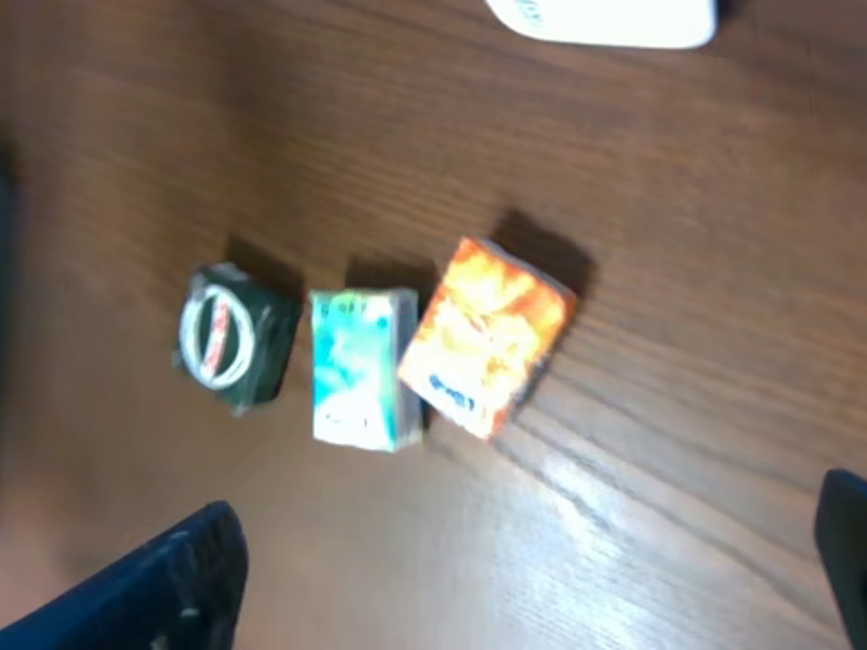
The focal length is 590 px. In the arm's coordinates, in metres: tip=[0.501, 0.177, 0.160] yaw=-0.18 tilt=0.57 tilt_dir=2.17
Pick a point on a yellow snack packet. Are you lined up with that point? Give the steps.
Yellow snack packet: at (501, 307)
Going straight down, the gripper lands at: (677, 393)
Error right in the picture ≈ -0.066 m
Error up in the picture ≈ 0.036 m
Picture right, in the arm's axes = (cos(yaw), sin(yaw)) = (cos(-0.18), sin(-0.18)) = (0.984, -0.179)
Picture up, in the arm's axes = (-sin(yaw), cos(yaw)) = (0.179, 0.984)
Move = error right * picture right + error up * picture up = -0.066 * (0.984, -0.179) + 0.036 * (0.179, 0.984) = (-0.059, 0.047) m
Goal = tip + move = (0.501, 0.177) + (-0.059, 0.047) = (0.442, 0.224) m
Length of the move = sqrt((-0.059)^2 + 0.047^2) = 0.075 m
Lined up (within 0.02 m)? 0.075 >= 0.02, so no
